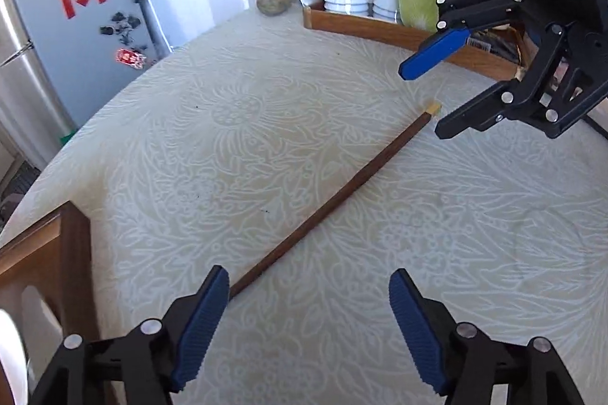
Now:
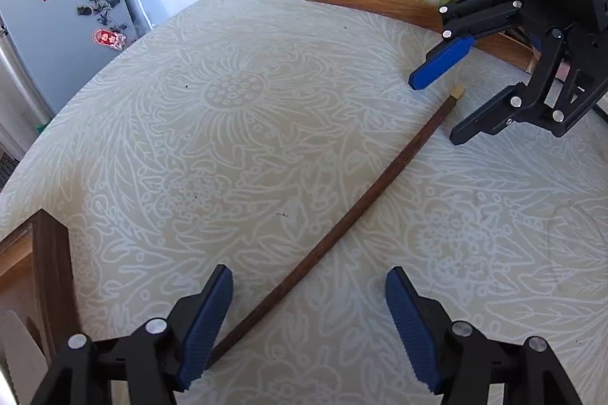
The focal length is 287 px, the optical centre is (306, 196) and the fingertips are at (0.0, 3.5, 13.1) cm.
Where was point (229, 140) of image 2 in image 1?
[228, 152]
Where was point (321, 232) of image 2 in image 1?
[295, 225]
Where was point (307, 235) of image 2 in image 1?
[284, 227]
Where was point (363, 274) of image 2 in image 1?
[327, 261]
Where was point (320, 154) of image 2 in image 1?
[302, 163]
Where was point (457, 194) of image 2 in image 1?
[421, 197]
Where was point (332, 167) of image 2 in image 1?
[311, 173]
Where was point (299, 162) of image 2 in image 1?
[284, 170]
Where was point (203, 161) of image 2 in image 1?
[206, 169]
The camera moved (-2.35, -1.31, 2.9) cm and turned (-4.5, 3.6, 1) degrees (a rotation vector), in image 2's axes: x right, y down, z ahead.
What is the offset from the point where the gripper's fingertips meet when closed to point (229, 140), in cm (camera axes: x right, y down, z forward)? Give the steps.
Same point in image 1: (228, 152)
Lens distortion: small
Without the rotation = (228, 152) rotated by (4.5, -3.6, -1) degrees = (206, 129)
Shift in x = 206 - 229 = -23 px
Pixels from centre = 206 - 306 = -100 px
Depth = (focal length · move right - pixels from centre · move ahead) / shift = (287 · (-2.35) - (-100) · 2.9) / (-23) = (-674.45 - (-290)) / (-23) = -384.45 / (-23) = 16.7 cm
Right of the camera ≈ -4.7 cm
Down from the camera ≈ -3.4 cm
Offset = (right, down, depth) - fingertips = (-4.7, -3.4, 16.7) - (0.0, 3.5, 13.1) = (-4.7, -6.9, 3.6) cm
Is that point where the fingertips would close? no
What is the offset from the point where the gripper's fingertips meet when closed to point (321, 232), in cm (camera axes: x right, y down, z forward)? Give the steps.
Same point in image 1: (295, 225)
Lens distortion: small
Without the rotation = (295, 225) rotated by (4.5, -3.6, -1) degrees = (277, 203)
Shift in x = 277 - 321 = -44 px
Pixels from centre = 277 - 306 = -29 px
Depth = (focal length · move right - pixels from centre · move ahead) / shift = (287 · (-2.35) - (-29) · 2.9) / (-44) = (-674.45 - (-84.1)) / (-44) = -590.35 / (-44) = 13.4 cm
Right of the camera = (x - centre x) · depth / focal length = (321 - 306) · 13.4 / 287 = 0.7 cm
Down from the camera = (y - centre y) · depth / focal length = (232 - 196) · 13.4 / 287 = 1.7 cm
Offset = (right, down, depth) - fingertips = (0.7, 1.7, 13.4) - (0.0, 3.5, 13.1) = (0.7, -1.8, 0.3) cm
Is that point where the fingertips would close? maybe
